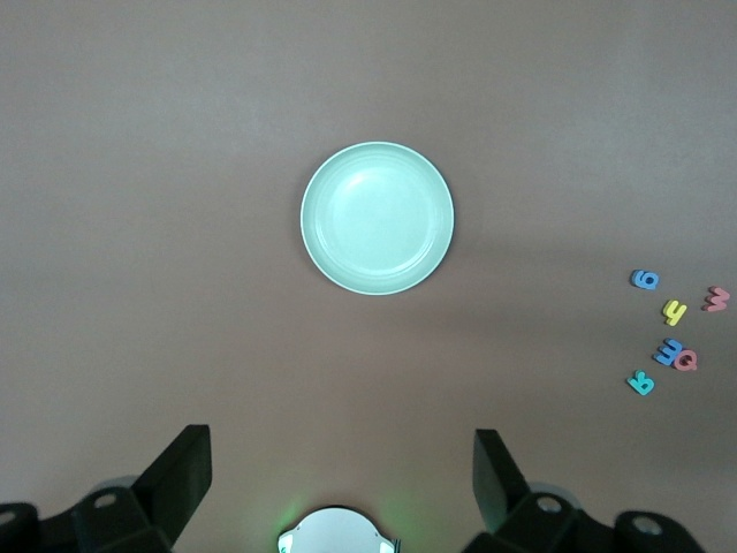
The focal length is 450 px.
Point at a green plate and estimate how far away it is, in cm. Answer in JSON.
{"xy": [377, 204], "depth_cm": 59.8}
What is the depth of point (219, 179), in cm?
59.6
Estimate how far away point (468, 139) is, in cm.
58.1
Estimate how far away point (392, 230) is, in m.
0.61
